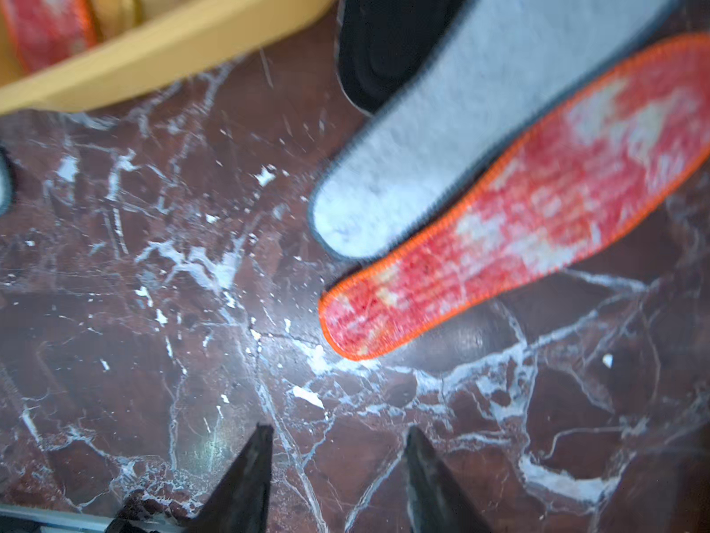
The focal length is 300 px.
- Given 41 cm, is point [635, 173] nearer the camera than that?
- Yes
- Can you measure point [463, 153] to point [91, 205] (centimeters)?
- Measured in 3D, the distance from point [463, 153] to point [91, 205] is 26.5 cm.
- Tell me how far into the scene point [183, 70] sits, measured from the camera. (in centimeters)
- Point [183, 70] appears at a camera distance of 15.7 cm.
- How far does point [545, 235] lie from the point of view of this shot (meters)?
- Point [545, 235] is at a depth of 0.175 m.
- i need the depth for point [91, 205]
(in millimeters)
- Point [91, 205] has a depth from the camera of 215 mm.
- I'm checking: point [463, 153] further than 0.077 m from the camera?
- Yes
